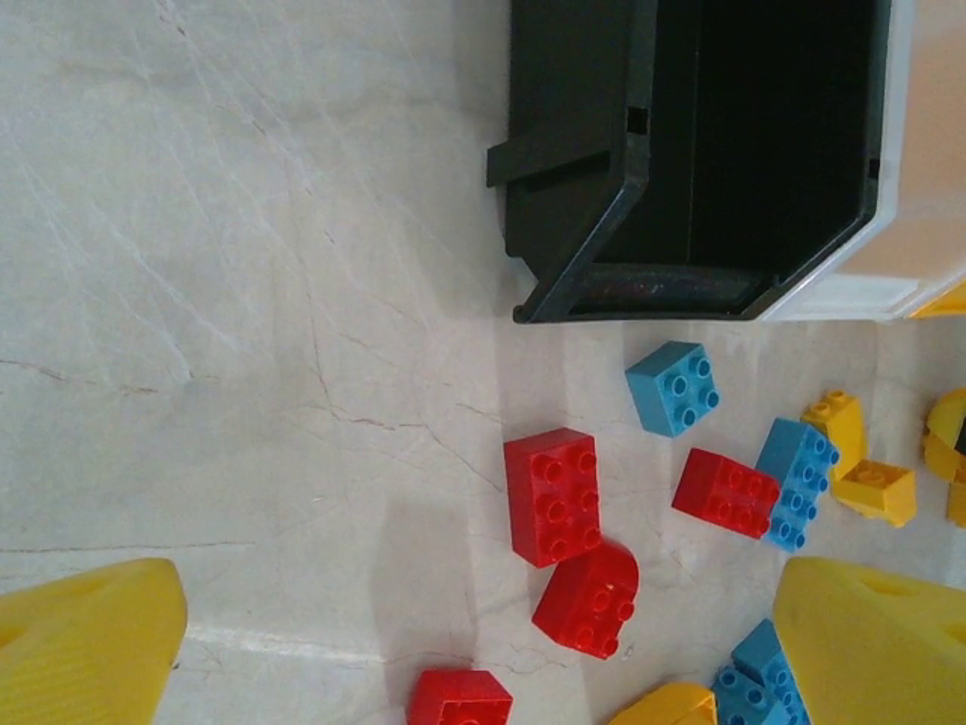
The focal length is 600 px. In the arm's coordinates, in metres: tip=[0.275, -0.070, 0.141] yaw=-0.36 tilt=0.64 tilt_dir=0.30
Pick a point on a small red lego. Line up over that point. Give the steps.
Small red lego: pixel (722, 491)
Going straight down, the gripper lands at: (290, 445)
Error right in the image ≈ 0.192 m
Error up in the image ≈ -0.040 m
Image right, in the arm's axes = (cos(yaw), sin(yaw)) = (cos(-0.36), sin(-0.36)) = (0.936, -0.352)
Image up, in the arm's axes = (-sin(yaw), cos(yaw)) = (0.352, 0.936)
Move = error right × image right + error up × image up = 0.192 × (0.936, -0.352) + (-0.040) × (0.352, 0.936) = (0.166, -0.105) m
Target = tip + move = (0.275, -0.070) + (0.166, -0.105) = (0.441, -0.175) m
Length of the move = √(0.166² + (-0.105)²) = 0.196 m
Lined up to begin with (within 0.02 m)? 0.196 ≥ 0.02, so no
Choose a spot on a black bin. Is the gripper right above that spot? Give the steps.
Black bin: pixel (689, 157)
Going straight down, the gripper lands at: (290, 445)
Error right in the image ≈ 0.180 m
Error up in the image ≈ 0.115 m
Image right, in the arm's axes = (cos(yaw), sin(yaw)) = (cos(-0.36), sin(-0.36)) = (0.936, -0.352)
Image up, in the arm's axes = (-sin(yaw), cos(yaw)) = (0.352, 0.936)
Move = error right × image right + error up × image up = 0.180 × (0.936, -0.352) + 0.115 × (0.352, 0.936) = (0.209, 0.044) m
Target = tip + move = (0.275, -0.070) + (0.209, 0.044) = (0.484, -0.026) m
Length of the move = √(0.209² + 0.044²) = 0.214 m
Lined up (within 0.02 m)? 0.214 ≥ 0.02, so no
